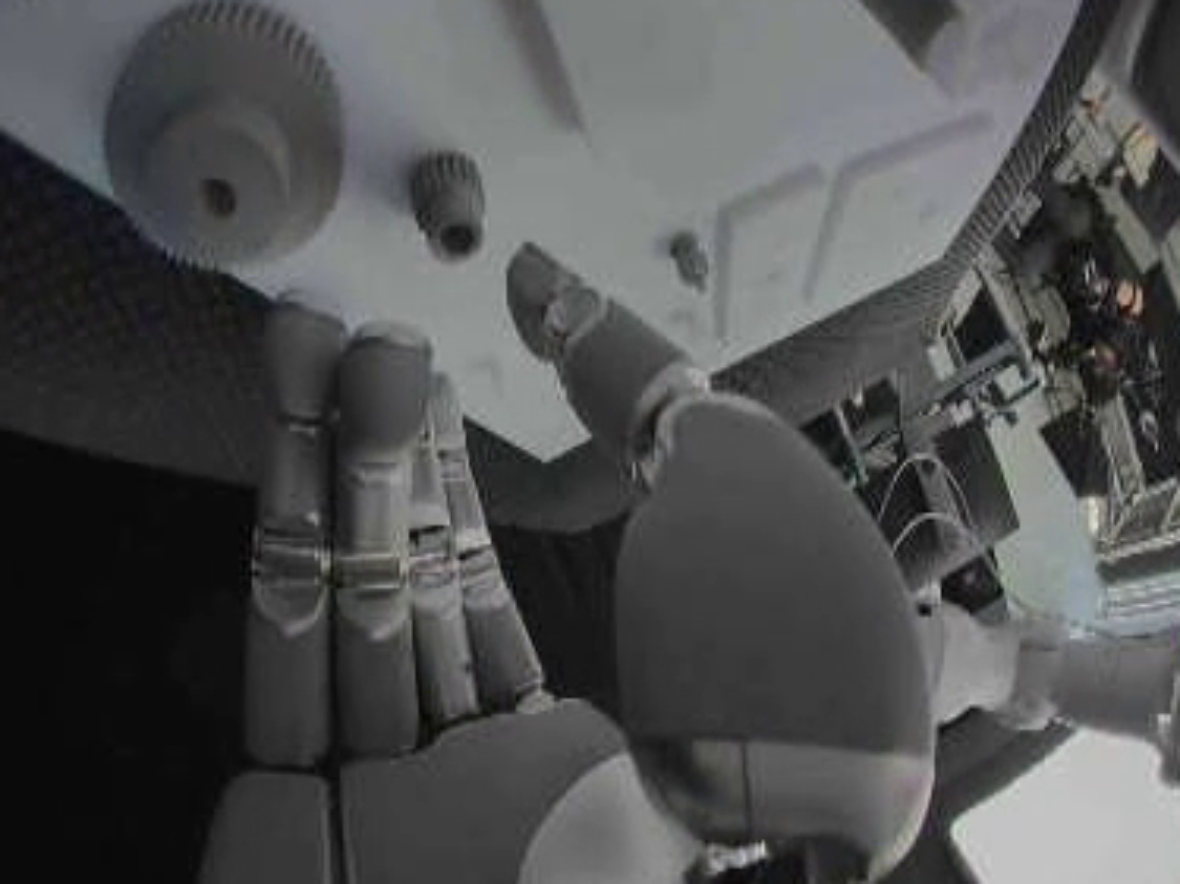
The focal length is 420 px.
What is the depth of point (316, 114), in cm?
7.3
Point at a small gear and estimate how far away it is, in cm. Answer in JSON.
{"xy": [454, 196], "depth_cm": 10.4}
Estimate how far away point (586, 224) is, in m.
0.151
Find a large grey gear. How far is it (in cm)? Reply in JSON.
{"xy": [221, 117], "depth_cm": 5.8}
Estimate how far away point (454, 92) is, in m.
0.093
